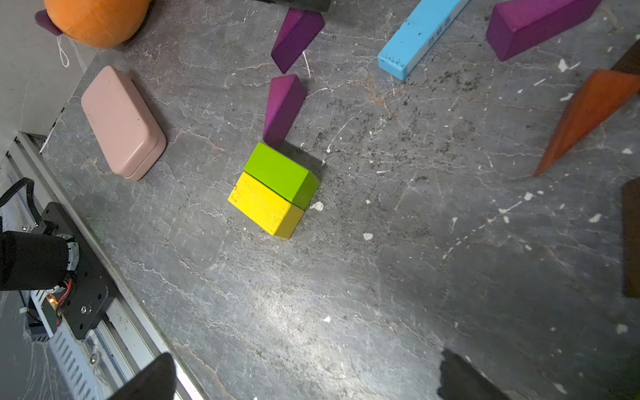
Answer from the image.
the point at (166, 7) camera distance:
0.397 metres
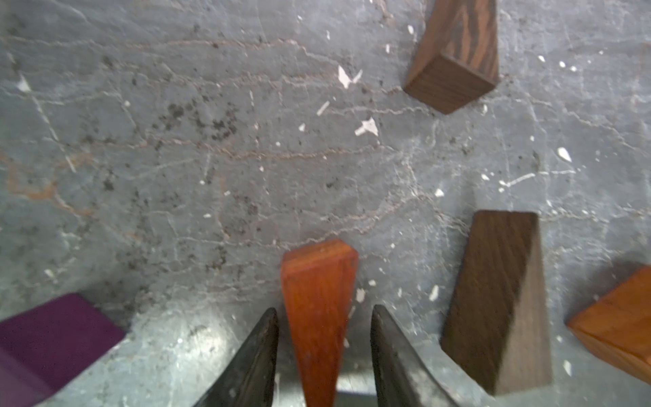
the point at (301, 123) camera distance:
0.100 metres
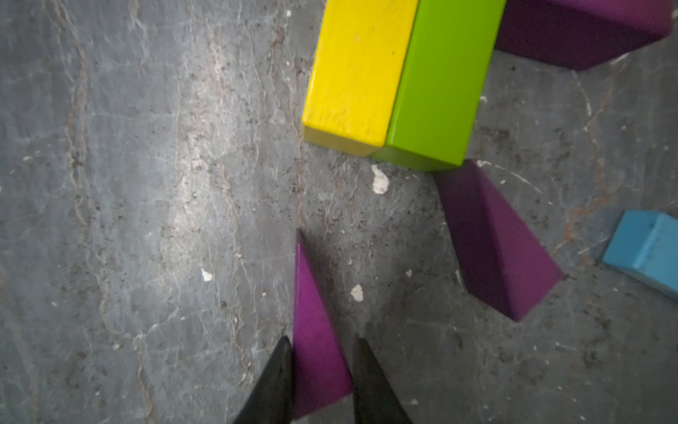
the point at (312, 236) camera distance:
0.111 metres
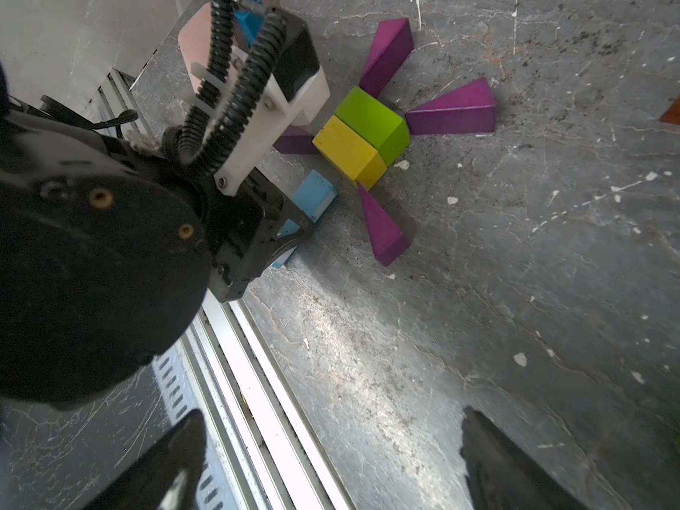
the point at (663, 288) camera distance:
0.167 metres
